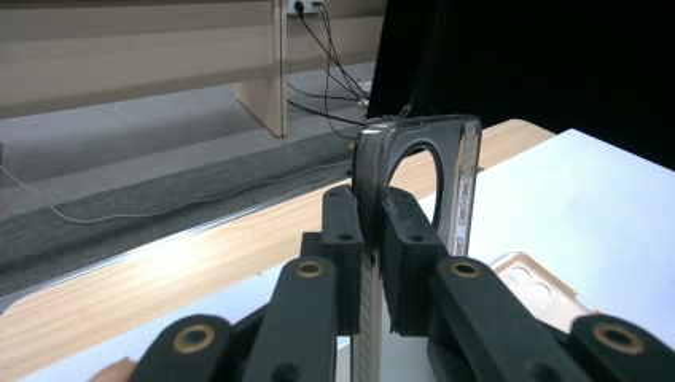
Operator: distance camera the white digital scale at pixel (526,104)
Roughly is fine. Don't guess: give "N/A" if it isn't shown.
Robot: N/A
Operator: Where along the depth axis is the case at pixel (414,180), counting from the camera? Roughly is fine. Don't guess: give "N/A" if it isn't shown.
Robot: approximately 480 mm
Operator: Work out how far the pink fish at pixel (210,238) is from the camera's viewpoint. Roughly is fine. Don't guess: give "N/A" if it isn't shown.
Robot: N/A
